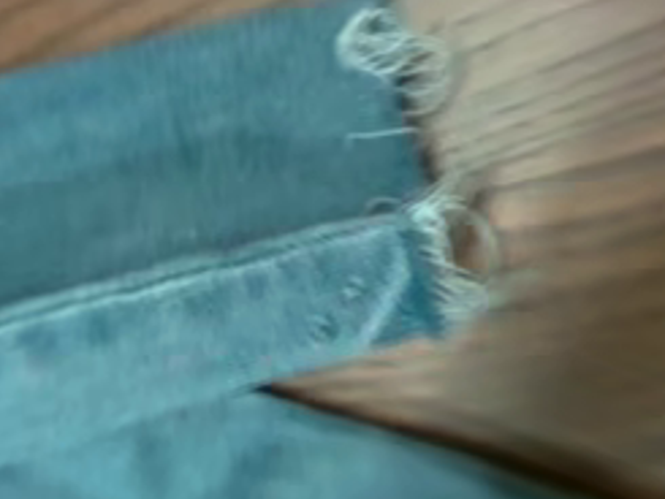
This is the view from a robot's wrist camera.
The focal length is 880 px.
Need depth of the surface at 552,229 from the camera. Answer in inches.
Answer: 8.5 inches
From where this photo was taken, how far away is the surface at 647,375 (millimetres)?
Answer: 215 millimetres
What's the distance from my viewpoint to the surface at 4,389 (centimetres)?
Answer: 25.3 centimetres
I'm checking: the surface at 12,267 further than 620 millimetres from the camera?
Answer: no
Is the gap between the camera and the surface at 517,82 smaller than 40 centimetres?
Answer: yes
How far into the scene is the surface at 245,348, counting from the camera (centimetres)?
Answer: 23.7 centimetres
